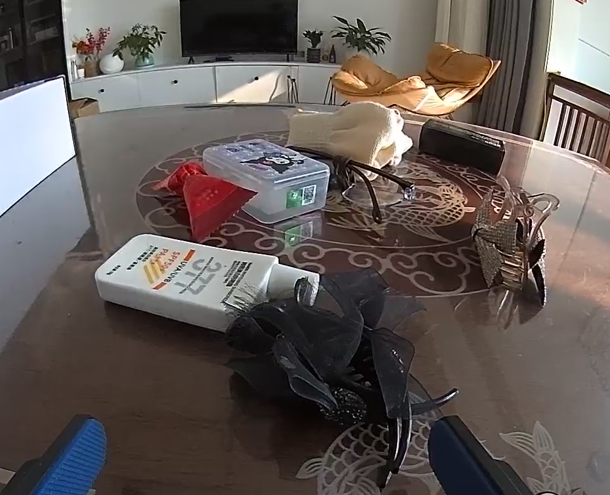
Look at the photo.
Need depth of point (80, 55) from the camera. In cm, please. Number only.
262.2
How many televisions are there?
There is one television.
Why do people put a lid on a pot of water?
A lid traps heat so the water boils faster.
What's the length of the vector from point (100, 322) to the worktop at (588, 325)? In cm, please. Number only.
29.6
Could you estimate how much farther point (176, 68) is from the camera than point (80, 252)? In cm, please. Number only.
242.6
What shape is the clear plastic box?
It is a rectangular box with rounded corners.
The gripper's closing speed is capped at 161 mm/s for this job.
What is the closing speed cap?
161 mm/s
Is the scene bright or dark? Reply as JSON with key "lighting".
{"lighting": "bright"}
